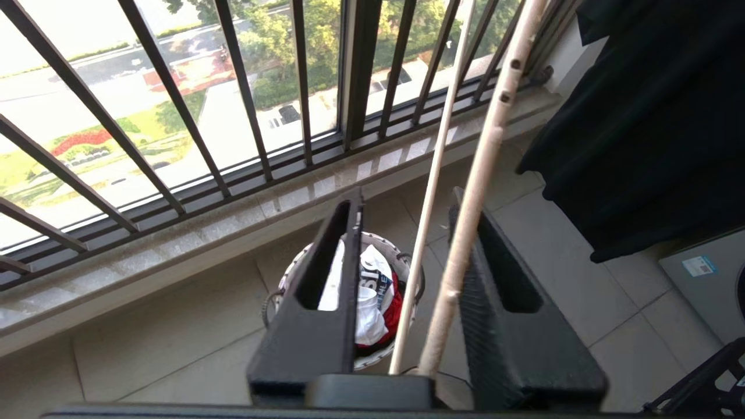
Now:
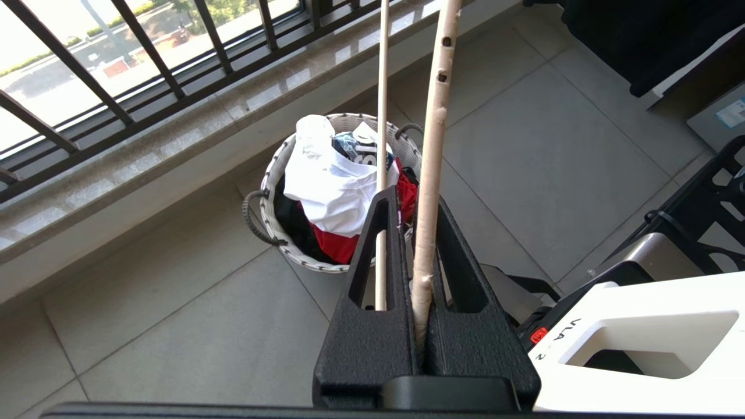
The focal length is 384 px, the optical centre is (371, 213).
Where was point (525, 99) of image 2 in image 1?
[519, 218]
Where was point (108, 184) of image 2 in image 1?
[154, 259]
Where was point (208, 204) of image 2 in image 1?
[228, 273]
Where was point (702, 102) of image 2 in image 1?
[676, 243]
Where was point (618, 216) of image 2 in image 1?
[586, 339]
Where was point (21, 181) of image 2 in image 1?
[89, 251]
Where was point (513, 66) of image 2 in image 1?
[512, 186]
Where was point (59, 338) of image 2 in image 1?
[79, 376]
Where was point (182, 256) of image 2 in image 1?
[198, 317]
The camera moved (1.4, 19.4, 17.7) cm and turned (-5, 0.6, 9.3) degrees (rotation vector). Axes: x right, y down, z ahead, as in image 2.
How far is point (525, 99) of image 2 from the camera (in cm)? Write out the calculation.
Match in image 1: (519, 218)
Lens distortion: small
Corrected for the turn = (519, 218) rotated by (5, -0.6, -9.3) degrees = (511, 161)
Disparity in y = 161 - 99 = 62 px
Pixels from centre = 161 - 213 = -52 px
Depth = (focal length * move down - pixels from centre * move ahead) / disparity = (384 * 19.4 - (-52) * 17.7) / 62 = (7449.6 - (-920.4)) / 62 = 8370 / 62 = 135.0 cm
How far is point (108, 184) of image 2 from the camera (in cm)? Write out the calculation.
Match in image 1: (154, 259)
Lens distortion: small
Corrected for the turn = (154, 259) rotated by (5, -0.6, -9.3) degrees = (159, 260)
Disparity in y = 260 - 184 = 76 px
Pixels from centre = 260 - 213 = 47 px
Depth = (focal length * move down - pixels from centre * move ahead) / disparity = (384 * 19.4 - 47 * 17.7) / 76 = (7449.6 - 831.9) / 76 = 6617.7 / 76 = 87.1 cm
